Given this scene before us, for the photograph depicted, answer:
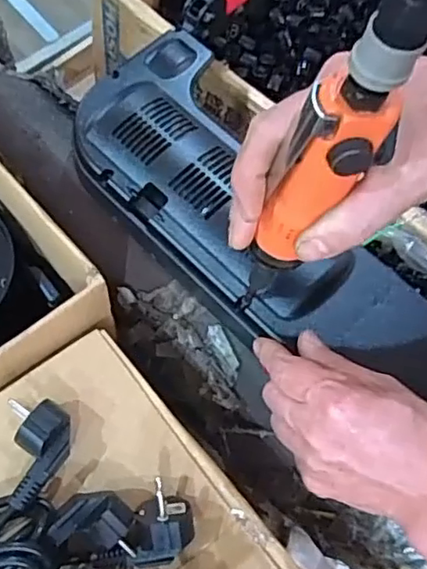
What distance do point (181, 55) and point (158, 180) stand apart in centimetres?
14.4

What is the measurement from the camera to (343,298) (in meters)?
0.485

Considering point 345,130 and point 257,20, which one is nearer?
point 345,130

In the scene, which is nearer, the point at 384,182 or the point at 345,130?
the point at 345,130

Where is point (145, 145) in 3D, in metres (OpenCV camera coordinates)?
(-0.060, -0.115, 0.513)

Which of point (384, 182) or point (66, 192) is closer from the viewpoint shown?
point (384, 182)

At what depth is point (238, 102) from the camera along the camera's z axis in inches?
25.40

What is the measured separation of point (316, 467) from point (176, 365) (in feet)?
0.544

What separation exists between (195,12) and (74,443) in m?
0.418

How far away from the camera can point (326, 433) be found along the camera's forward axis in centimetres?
39.3

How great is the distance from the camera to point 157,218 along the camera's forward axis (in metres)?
0.502

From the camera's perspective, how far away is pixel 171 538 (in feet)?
1.166

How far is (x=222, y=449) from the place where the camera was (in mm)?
510

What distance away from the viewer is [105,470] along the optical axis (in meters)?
0.394

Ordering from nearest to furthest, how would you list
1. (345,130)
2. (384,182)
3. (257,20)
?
(345,130), (384,182), (257,20)

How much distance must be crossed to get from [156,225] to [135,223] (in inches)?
0.77

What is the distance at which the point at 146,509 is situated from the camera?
0.368 m

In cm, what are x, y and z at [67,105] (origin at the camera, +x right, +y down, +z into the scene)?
(-15.8, -18.8, 63.6)

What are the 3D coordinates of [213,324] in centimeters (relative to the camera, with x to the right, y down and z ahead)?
(-0.2, 3.5, 50.9)

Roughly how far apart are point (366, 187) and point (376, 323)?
0.600ft

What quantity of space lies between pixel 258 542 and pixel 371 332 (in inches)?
7.31

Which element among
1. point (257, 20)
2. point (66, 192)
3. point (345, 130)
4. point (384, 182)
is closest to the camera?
point (345, 130)

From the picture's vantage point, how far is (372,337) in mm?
484
